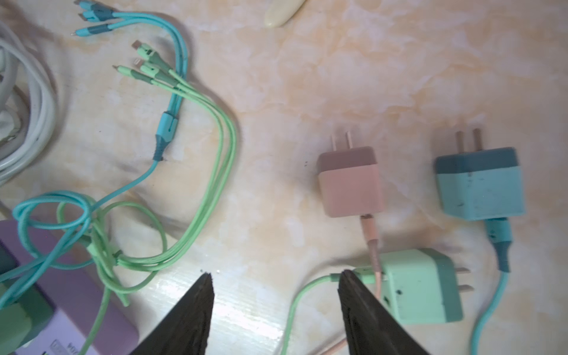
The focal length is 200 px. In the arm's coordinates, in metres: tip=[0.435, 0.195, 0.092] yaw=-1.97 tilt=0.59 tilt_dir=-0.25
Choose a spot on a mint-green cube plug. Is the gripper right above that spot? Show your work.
Mint-green cube plug: at (421, 285)
Going straight down, the gripper lands at: (282, 241)
Gap right in the image ~ 0.098 m
Gap up in the image ~ -0.021 m
Image right, in the arm's axes = (cos(yaw), sin(yaw)) = (cos(-1.97), sin(-1.97)) = (-0.389, -0.921)
Image up, in the arm's axes = (-sin(yaw), cos(yaw)) = (0.921, -0.389)
Move = gap right * image right + gap up * image up = 0.098 * (-0.389, -0.921) + (-0.021) * (0.921, -0.389) = (-0.057, -0.082) m
Goal = tip + move = (0.435, 0.195) + (-0.057, -0.082) = (0.378, 0.113) m
Length of the move = sqrt((-0.057)**2 + (-0.082)**2) = 0.100 m
Lined up (within 0.02 m)? 0.100 >= 0.02, so no
